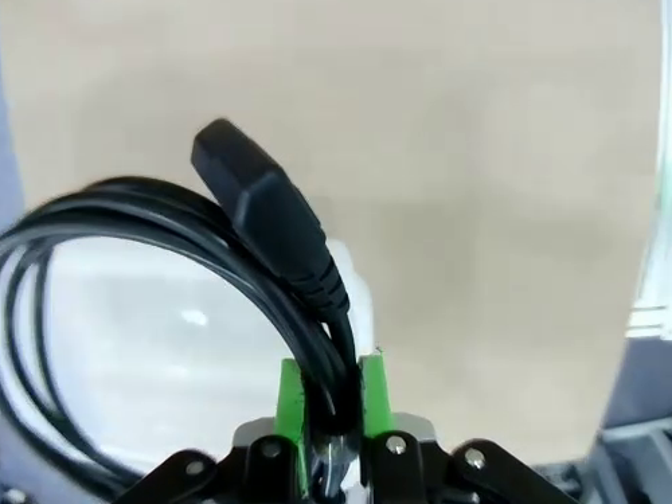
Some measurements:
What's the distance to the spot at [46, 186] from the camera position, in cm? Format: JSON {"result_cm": 41.3}
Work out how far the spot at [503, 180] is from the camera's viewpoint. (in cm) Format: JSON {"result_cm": 38.3}
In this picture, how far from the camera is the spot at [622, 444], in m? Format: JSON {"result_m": 1.618}
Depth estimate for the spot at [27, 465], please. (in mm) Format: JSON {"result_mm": 1998}
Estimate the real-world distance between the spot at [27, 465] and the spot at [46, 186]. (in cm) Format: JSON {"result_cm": 236.7}
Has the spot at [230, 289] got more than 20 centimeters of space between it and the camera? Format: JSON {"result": true}
